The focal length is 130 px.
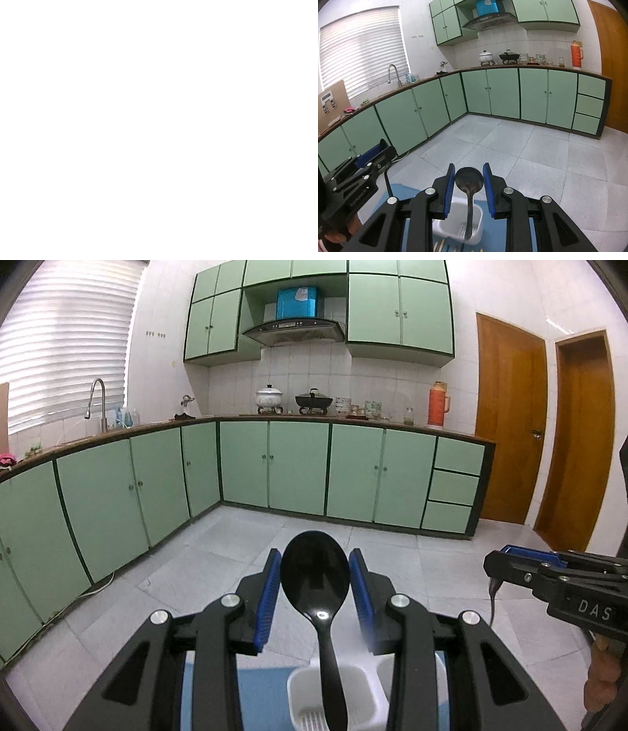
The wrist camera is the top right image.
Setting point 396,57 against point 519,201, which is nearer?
point 519,201

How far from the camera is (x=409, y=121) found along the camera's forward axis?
1388 mm

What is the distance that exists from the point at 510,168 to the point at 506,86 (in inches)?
41.60

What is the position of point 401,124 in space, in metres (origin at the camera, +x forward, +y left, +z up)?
(1.316, 0.822, 0.033)

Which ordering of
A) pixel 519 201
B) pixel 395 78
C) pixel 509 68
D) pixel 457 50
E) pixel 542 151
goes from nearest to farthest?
1. pixel 519 201
2. pixel 542 151
3. pixel 509 68
4. pixel 395 78
5. pixel 457 50

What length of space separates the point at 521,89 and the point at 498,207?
1.640m

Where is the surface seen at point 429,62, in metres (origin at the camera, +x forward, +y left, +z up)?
(2.015, 0.773, 1.145)

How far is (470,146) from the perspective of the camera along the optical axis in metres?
1.435

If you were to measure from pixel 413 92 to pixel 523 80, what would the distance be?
1326 mm

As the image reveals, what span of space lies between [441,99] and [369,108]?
0.991m

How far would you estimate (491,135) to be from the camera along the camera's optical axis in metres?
1.565

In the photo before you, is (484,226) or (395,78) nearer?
(484,226)

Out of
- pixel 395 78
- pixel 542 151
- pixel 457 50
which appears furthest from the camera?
pixel 457 50

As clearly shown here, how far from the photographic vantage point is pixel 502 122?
5.902 ft

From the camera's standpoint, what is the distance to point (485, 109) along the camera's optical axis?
201.6 centimetres

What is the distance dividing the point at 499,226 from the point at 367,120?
4.611ft

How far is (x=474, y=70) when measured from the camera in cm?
178.0

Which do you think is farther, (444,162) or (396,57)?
(396,57)

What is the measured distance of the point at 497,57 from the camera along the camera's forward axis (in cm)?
198.9

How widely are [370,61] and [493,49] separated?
1.988 metres

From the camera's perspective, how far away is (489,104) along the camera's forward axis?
1.931 m

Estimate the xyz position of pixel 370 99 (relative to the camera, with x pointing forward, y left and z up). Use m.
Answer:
(1.327, 1.422, 0.398)

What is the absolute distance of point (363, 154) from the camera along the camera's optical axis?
13.4cm
